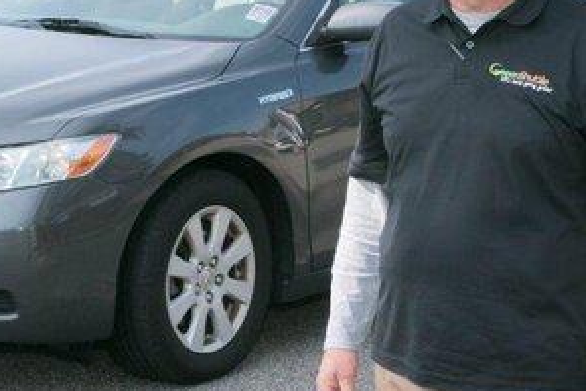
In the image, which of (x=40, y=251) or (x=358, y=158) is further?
(x=40, y=251)

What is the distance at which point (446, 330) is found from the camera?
3.08m

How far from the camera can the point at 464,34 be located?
3.06 metres

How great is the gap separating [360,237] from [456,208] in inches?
12.8

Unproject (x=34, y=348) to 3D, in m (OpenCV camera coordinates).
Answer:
(-0.84, 0.50, 6.13)

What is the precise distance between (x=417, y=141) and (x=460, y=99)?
0.36ft

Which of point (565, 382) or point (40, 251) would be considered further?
point (40, 251)

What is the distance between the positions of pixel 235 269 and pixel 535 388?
3005mm

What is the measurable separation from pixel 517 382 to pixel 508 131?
40 cm

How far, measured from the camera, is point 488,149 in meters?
3.01

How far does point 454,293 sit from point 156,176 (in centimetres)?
269

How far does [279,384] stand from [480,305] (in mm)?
2929

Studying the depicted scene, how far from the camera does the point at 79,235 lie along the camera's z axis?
551cm

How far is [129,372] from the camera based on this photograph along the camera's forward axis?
5871 millimetres

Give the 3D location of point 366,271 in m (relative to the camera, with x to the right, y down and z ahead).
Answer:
(0.13, 0.13, 3.33)

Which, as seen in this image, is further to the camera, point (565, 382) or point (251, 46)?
point (251, 46)

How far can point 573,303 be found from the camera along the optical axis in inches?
121

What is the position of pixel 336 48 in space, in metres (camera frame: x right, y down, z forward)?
(0.15, -0.50, 6.34)

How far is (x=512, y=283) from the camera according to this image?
3.04m

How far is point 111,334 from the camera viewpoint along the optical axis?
5.70m

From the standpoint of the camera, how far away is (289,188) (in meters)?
6.08
